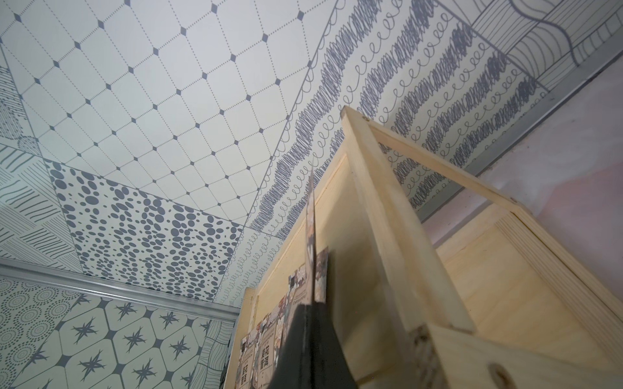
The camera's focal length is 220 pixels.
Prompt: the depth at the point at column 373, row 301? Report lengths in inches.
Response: Roughly 4.0 in

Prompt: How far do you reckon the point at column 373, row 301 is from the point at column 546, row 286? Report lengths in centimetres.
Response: Roughly 19.8 cm

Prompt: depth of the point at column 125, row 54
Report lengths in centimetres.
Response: Roughly 25.7 cm

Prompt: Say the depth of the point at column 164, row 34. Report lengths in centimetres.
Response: Roughly 24.2 cm

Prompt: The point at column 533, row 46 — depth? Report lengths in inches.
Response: Roughly 9.4 in

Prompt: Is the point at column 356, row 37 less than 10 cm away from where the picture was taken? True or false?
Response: False

